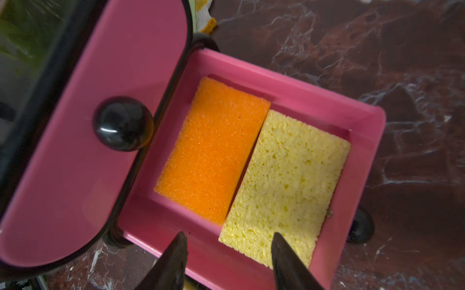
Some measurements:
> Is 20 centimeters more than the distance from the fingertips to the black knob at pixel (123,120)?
yes
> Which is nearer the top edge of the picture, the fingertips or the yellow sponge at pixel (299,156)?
the yellow sponge at pixel (299,156)
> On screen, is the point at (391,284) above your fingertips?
no
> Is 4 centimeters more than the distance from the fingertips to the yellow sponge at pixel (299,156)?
no
